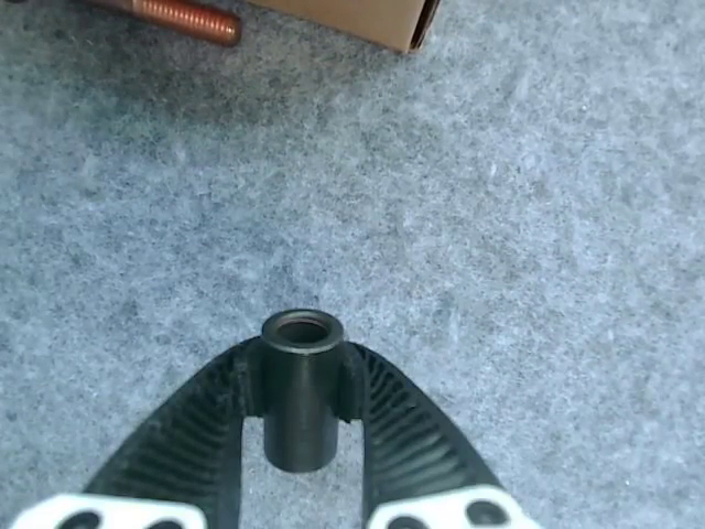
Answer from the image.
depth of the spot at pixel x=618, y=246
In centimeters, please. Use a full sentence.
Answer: The estimated depth of the spot at pixel x=618, y=246 from the camera is 15.8 centimetres.
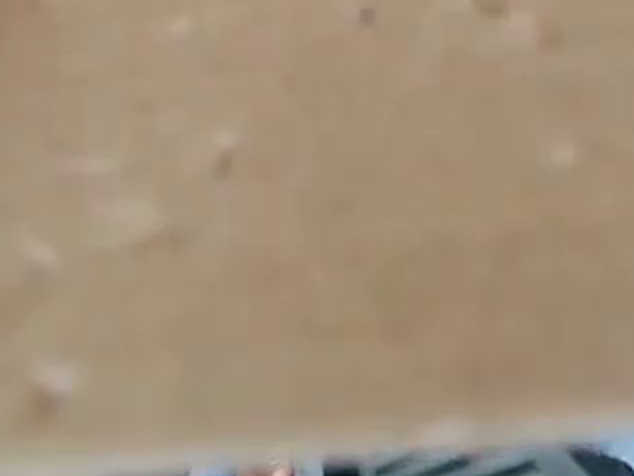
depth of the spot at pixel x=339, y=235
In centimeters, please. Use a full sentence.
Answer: The estimated depth of the spot at pixel x=339, y=235 from the camera is 4.9 centimetres.
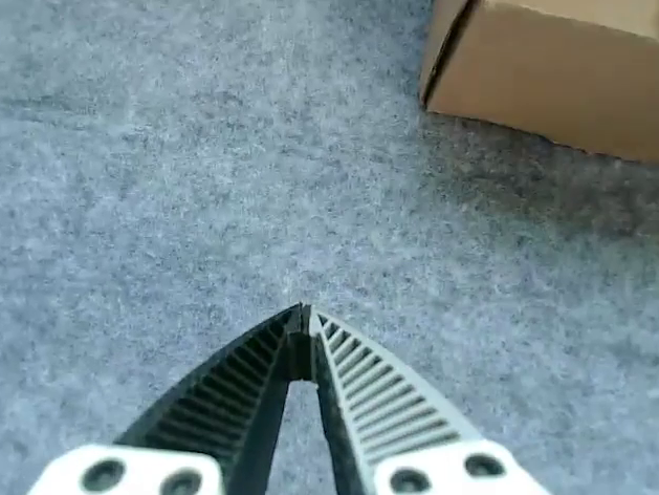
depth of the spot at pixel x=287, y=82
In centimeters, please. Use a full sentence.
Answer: The estimated depth of the spot at pixel x=287, y=82 from the camera is 16.6 centimetres.
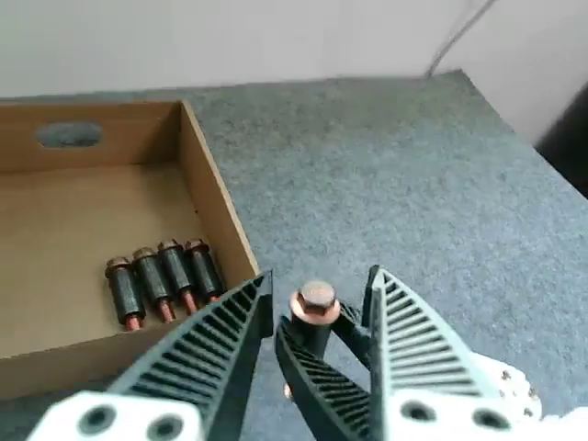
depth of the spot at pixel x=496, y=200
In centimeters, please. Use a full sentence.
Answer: The estimated depth of the spot at pixel x=496, y=200 from the camera is 53.7 centimetres.
